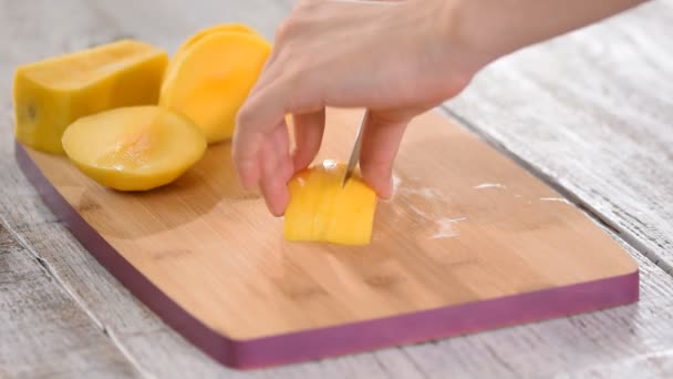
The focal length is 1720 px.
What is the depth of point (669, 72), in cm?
124.9
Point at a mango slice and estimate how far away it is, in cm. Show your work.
Pixel: (83, 89)
Edge pixels: (16, 116), (166, 54)
Span in pixels = sqrt((166 - 16)^2 + (116 - 54)^2) = 162 px
Actual span: about 10.0 cm
Distance = focal length * actual span / span in pixels = 1720 * 10.0 / 162 = 106.2 cm
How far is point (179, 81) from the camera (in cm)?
104.8
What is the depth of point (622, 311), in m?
0.92
